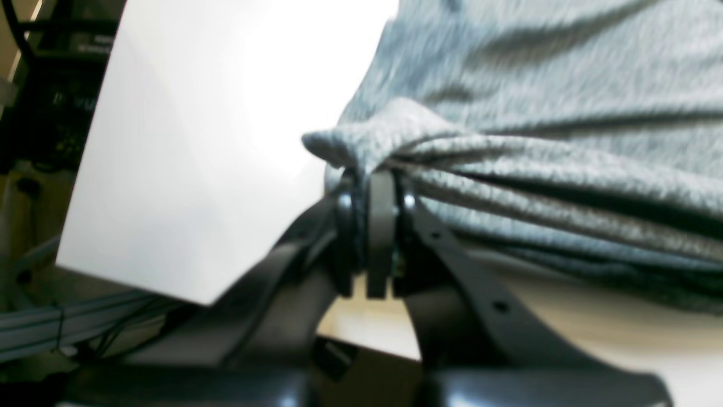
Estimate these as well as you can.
[INFO] Distance (the shirt at (508,113), point (116,202)): 31.2cm.
[INFO] the shirt at (508,113) depth from viewpoint: 19.3cm.
[INFO] more distant of point (204,115) / point (60,323): Point (60,323).
